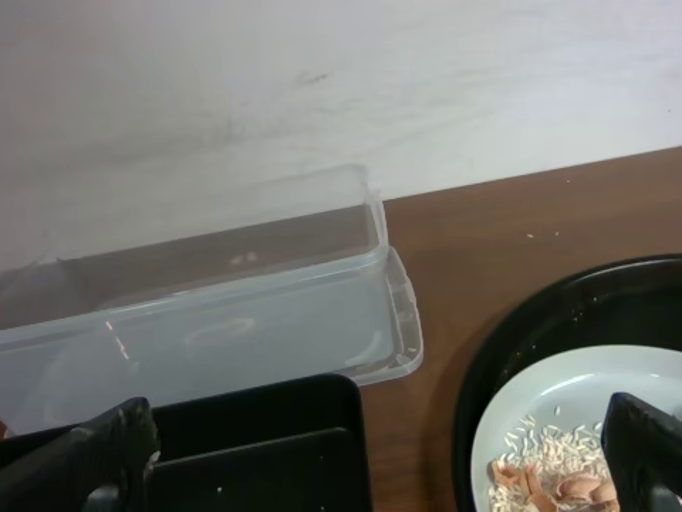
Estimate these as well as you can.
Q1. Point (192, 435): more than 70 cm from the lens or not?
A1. nope

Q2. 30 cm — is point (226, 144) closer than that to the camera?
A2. nope

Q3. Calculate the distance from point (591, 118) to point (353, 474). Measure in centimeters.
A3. 53.3 cm

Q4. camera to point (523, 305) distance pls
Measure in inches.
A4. 14.0 in

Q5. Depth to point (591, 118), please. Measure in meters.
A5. 0.570 m

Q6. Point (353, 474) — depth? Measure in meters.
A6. 0.274 m

